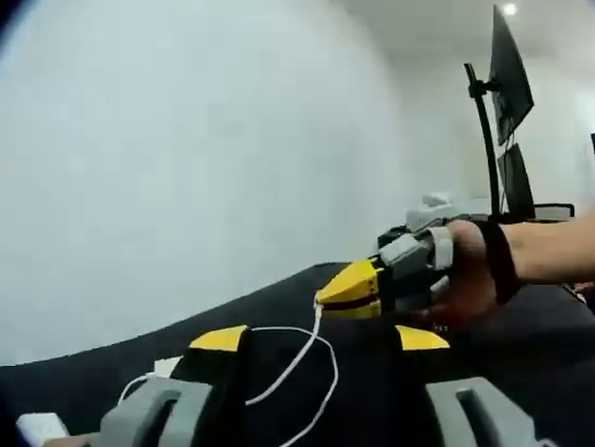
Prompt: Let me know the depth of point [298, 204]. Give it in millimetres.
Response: 656 mm

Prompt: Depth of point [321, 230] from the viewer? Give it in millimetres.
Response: 738 mm

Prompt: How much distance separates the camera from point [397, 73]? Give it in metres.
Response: 1.668 m

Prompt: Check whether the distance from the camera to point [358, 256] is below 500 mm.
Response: no

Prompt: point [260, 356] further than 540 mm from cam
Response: no

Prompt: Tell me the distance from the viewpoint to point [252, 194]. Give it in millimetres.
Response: 531 mm

